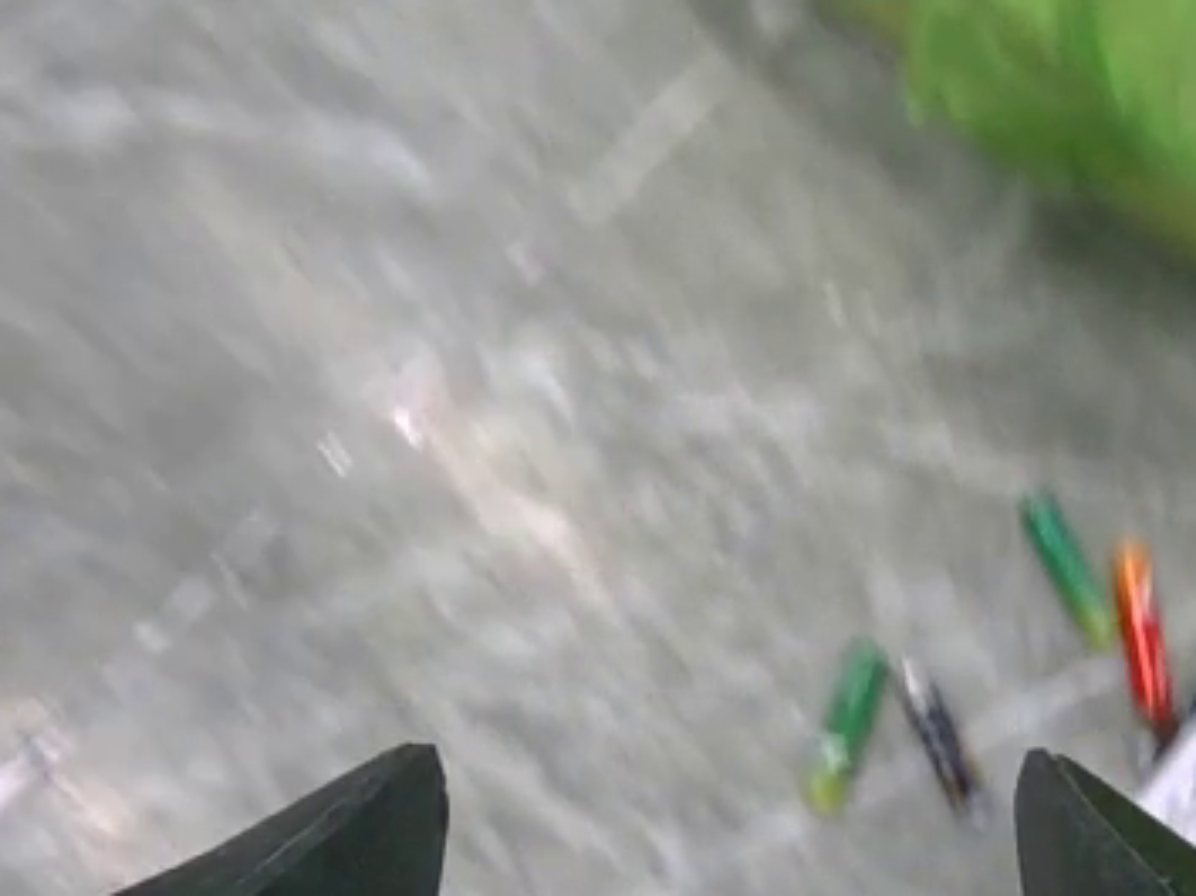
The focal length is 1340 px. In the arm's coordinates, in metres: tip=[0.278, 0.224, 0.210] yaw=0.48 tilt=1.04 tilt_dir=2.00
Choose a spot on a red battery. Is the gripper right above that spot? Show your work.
Red battery: pixel (1133, 566)
Where the gripper would land: (702, 812)
Gap right in the image ≈ 0.116 m
Gap up in the image ≈ 0.066 m
Image right, in the arm's axes = (cos(yaw), sin(yaw)) = (cos(0.48), sin(0.48)) = (0.887, 0.462)
Image up, in the arm's axes = (-sin(yaw), cos(yaw)) = (-0.462, 0.887)
Move = gap right × image right + gap up × image up = 0.116 × (0.887, 0.462) + 0.066 × (-0.462, 0.887) = (0.072, 0.112) m
New position = tip + move = (0.278, 0.224) + (0.072, 0.112) = (0.350, 0.336) m
Distance to move = √(0.072² + 0.112²) = 0.133 m
Lined up (within 0.02 m)? 0.133 ≥ 0.02, so no
